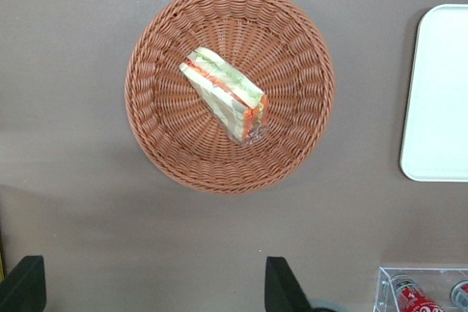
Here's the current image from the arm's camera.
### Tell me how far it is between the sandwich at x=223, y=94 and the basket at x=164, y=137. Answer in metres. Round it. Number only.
0.14

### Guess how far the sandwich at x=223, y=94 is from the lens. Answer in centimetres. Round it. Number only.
48

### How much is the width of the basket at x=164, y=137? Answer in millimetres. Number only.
288

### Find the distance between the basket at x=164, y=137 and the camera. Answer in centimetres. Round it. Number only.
57

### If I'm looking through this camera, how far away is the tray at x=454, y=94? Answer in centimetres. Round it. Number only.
57

